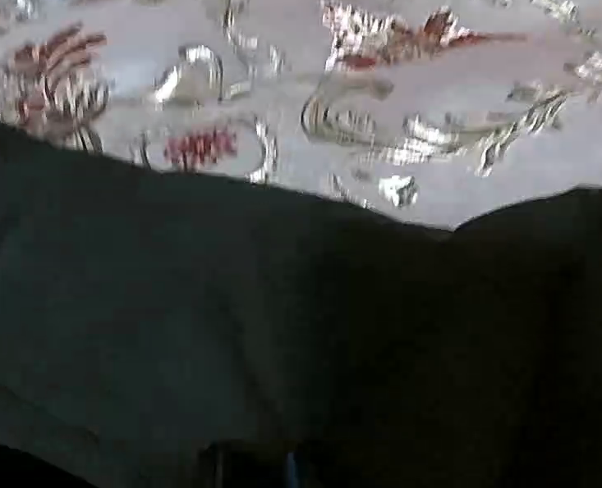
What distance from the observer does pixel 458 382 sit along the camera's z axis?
114 millimetres

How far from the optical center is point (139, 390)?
123mm

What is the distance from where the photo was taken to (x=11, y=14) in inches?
26.66

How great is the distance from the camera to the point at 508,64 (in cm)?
24.4

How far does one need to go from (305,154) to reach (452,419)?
15.0 centimetres

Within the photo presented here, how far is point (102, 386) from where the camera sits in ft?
0.407

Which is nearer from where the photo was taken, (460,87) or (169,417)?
(169,417)

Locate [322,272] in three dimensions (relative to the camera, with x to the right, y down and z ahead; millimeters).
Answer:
(5, 7, 130)

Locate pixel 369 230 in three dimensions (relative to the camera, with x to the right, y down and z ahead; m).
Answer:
(0.018, -0.004, 0.135)

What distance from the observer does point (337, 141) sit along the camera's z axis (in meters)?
0.232

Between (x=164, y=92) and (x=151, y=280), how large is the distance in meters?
0.185

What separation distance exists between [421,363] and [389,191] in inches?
4.03

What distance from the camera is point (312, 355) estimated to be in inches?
4.82

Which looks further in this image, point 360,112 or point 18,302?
point 360,112

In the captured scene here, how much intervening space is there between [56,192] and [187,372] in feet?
0.316

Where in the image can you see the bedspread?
[408, 54]

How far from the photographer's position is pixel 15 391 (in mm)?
125

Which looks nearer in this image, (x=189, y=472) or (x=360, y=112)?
(x=189, y=472)
